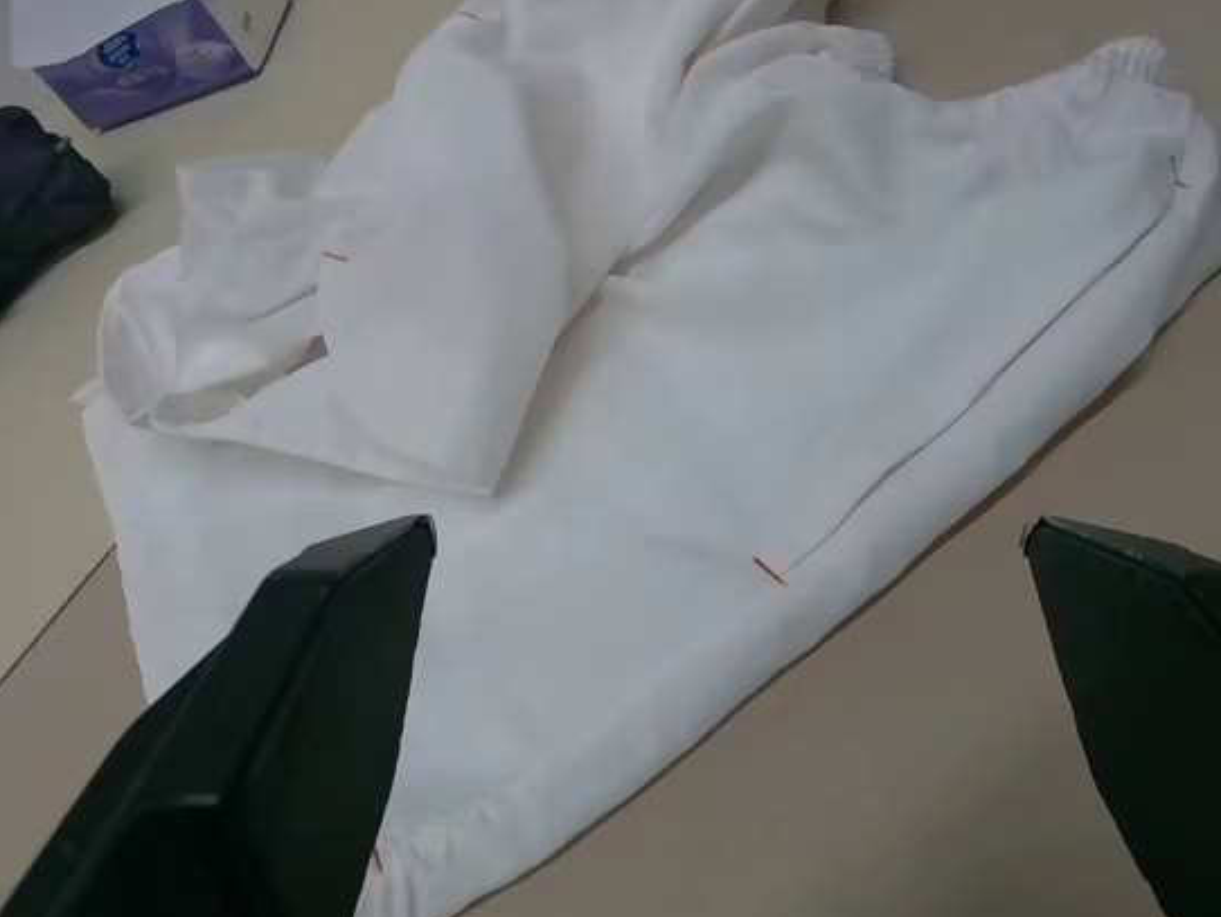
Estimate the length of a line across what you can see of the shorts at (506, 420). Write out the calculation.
Real span ≈ 32.5 cm
Endpoints: (140, 660), (1021, 84)
Apparent span = √((1021 - 140)² + (660 - 84)²) = 1053 px
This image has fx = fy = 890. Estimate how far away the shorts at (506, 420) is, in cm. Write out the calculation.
Distance = focal length · real span / apparent span = 890 · 32.5 / 1053 = 27.5 cm
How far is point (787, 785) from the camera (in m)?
0.183
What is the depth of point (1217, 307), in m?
0.211
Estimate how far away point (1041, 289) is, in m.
0.224
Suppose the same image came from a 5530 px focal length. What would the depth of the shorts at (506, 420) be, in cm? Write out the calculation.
Distance = focal length · real span / apparent span = 5530 · 32.5 / 1053 = 170.7 cm
